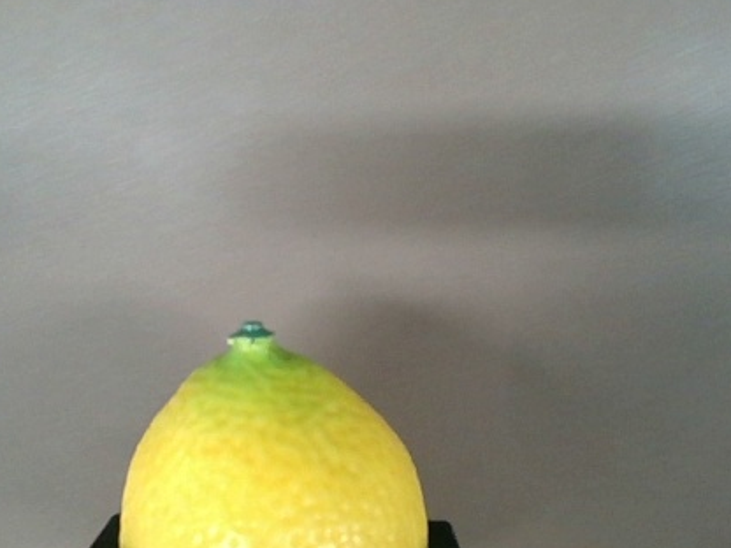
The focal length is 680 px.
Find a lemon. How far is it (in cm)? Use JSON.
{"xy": [273, 533], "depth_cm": 11.0}
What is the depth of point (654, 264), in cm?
20.6
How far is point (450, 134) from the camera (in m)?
0.199
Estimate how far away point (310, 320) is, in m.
0.213
